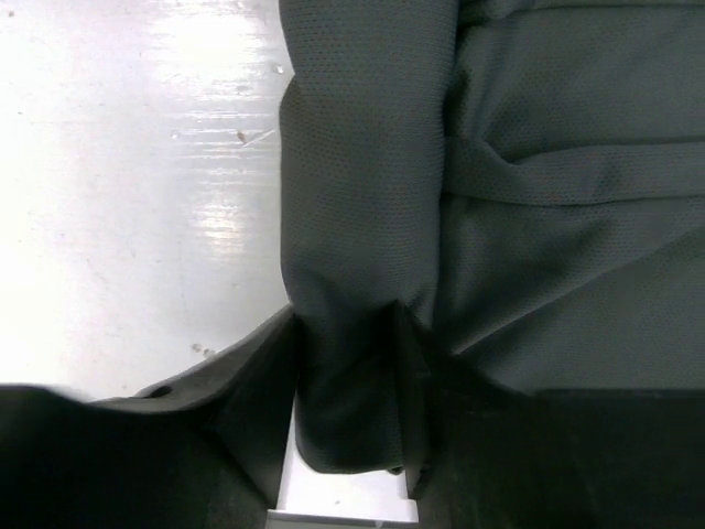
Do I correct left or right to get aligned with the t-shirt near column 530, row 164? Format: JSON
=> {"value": "right"}
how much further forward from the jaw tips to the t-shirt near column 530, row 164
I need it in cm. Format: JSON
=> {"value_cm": 2.1}
